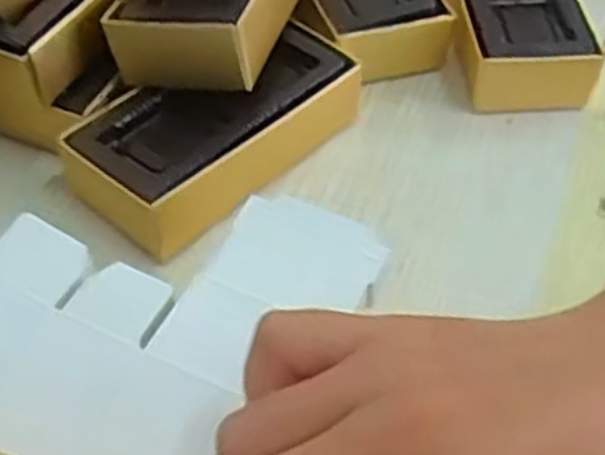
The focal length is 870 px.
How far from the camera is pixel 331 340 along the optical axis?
0.20 m

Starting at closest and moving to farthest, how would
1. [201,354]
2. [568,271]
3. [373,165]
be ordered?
[201,354] → [568,271] → [373,165]

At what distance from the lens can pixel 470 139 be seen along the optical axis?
14.99 inches

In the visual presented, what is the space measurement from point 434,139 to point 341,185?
1.98 inches

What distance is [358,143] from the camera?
37.4cm

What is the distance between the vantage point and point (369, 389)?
0.19 meters

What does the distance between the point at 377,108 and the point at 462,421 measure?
0.23 meters

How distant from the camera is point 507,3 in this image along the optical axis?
400 mm

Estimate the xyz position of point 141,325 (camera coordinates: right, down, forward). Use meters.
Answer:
(-0.049, 0.030, 0.277)

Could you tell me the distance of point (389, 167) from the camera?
0.37 m

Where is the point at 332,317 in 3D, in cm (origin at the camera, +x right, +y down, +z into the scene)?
(0.7, 2.1, 20.9)

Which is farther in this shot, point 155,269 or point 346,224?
point 155,269

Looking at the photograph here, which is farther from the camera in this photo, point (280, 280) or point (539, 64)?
point (539, 64)

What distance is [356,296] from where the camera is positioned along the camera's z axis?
28.2 cm

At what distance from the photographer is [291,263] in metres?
0.29

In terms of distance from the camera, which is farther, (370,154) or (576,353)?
(370,154)

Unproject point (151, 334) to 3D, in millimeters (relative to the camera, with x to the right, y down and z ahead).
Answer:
(-46, 33, 276)

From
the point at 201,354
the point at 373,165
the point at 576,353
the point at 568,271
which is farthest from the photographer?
the point at 373,165

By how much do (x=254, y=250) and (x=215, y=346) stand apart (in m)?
0.04

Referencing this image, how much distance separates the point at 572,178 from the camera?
0.37 m

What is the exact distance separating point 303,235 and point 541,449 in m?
0.13

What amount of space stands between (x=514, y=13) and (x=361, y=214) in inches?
5.06

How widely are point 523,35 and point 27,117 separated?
0.712ft
